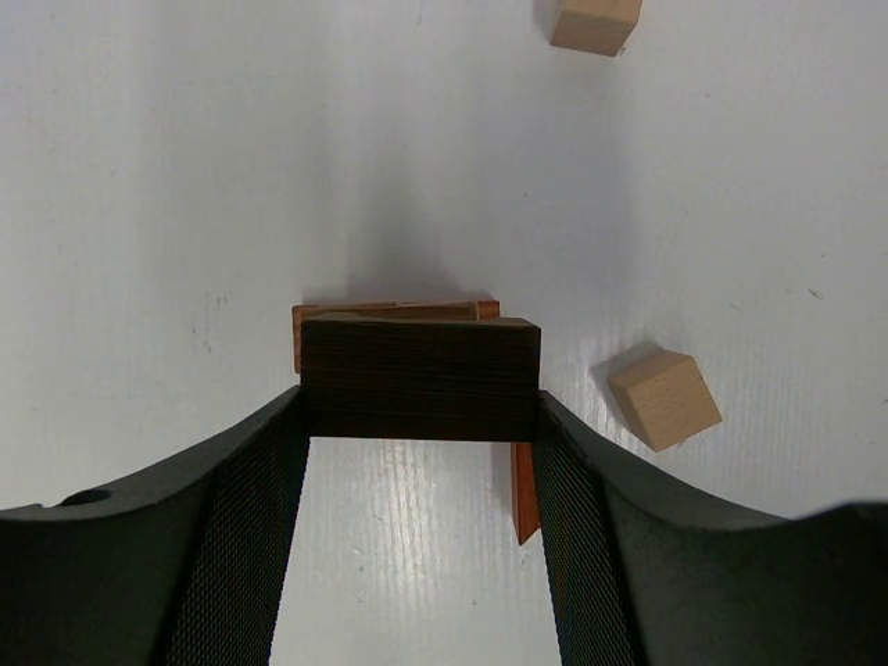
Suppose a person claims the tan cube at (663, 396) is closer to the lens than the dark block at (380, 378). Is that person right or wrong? wrong
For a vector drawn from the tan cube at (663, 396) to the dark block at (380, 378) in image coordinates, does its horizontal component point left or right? left
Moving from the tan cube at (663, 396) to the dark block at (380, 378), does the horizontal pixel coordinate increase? no
